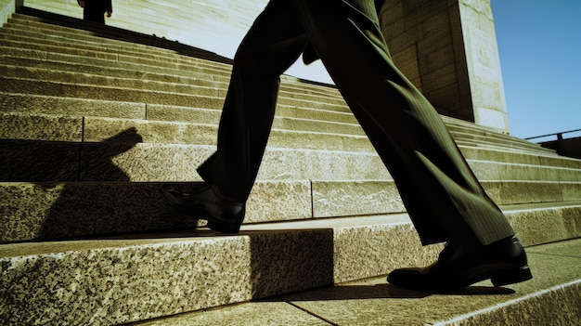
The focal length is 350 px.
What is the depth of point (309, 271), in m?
0.840
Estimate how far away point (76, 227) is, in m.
0.819
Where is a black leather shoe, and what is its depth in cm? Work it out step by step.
Pixel: (467, 268)
Opposite edges: (387, 280), (524, 259)
Apparent size = √((524 - 387)² + (280 - 259)²) = 139 px
Real size ≈ 29.0 cm
Distance from the camera = focal length × real size / apparent size = 350 × 29.0 / 139 = 73.0 cm
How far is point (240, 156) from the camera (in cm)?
92.6
